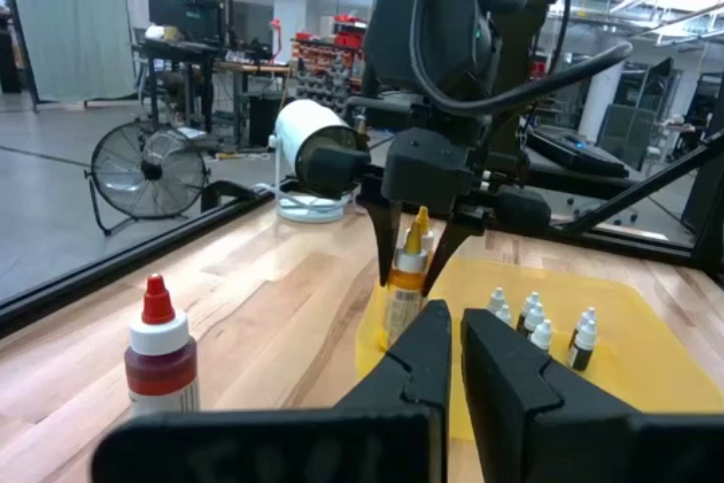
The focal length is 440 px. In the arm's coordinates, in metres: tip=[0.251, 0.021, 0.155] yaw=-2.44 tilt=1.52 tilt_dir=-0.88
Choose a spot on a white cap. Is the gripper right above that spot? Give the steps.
White cap: pixel (543, 329)
Where the gripper would land: below the image
Gap right in the image ≈ 0.126 m
Gap up in the image ≈ 0.248 m
Image right, in the arm's axes = (cos(yaw), sin(yaw)) = (cos(-2.44), sin(-2.44)) = (-0.764, -0.645)
Image up, in the arm's axes = (-sin(yaw), cos(yaw)) = (0.645, -0.764)
Move = gap right × image right + gap up × image up = 0.126 × (-0.764, -0.645) + 0.248 × (0.645, -0.764) = (0.064, -0.271) m
New position = tip + move = (0.251, 0.021) + (0.064, -0.271) = (0.315, -0.250) m
Distance to move = √(0.064² + (-0.271)²) = 0.278 m
Lined up (within 0.02 m)? 0.278 ≥ 0.02, so no
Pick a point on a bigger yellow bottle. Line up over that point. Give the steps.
Bigger yellow bottle: pixel (404, 306)
Where the gripper would land: below the image
Gap right in the image ≈ -0.006 m
Gap up in the image ≈ 0.220 m
Image right, in the arm's axes = (cos(yaw), sin(yaw)) = (cos(-2.44), sin(-2.44)) = (-0.764, -0.645)
Image up, in the arm's axes = (-sin(yaw), cos(yaw)) = (0.645, -0.764)
Move = gap right × image right + gap up × image up = -0.006 × (-0.764, -0.645) + 0.220 × (0.645, -0.764) = (0.146, -0.164) m
New position = tip + move = (0.251, 0.021) + (0.146, -0.164) = (0.397, -0.143) m
Distance to move = √(0.146² + (-0.164)²) = 0.220 m
Lined up before the move (within 0.02 m)? 0.220 ≥ 0.02, so no
